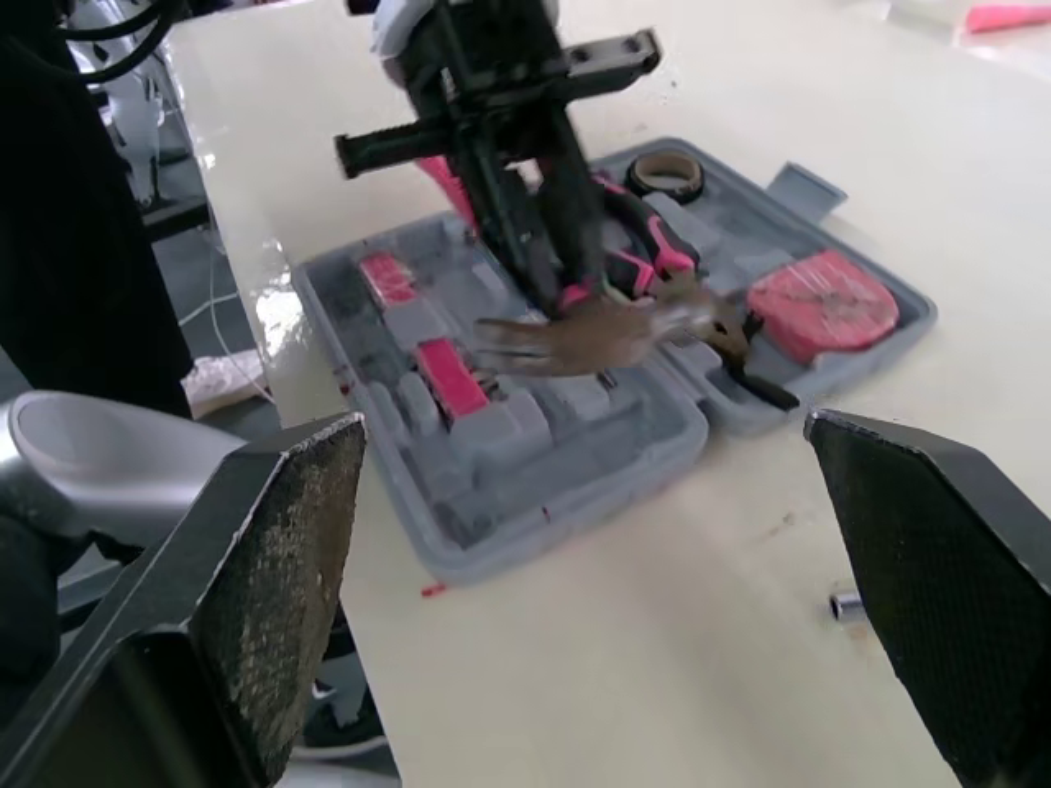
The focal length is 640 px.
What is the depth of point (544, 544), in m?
0.227
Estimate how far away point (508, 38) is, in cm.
19.5
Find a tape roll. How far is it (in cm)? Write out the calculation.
Pixel: (665, 169)
Endpoints: (627, 167), (703, 182)
Size in the image = √((703 - 627)² + (182 - 167)²) = 77 px
Physical size ≈ 4.4 cm
Depth = focal length × physical size / size in the image = 640 × 4.4 / 77 = 36.6 cm
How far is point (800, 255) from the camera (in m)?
0.321
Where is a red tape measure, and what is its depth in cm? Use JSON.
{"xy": [820, 299], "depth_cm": 28.6}
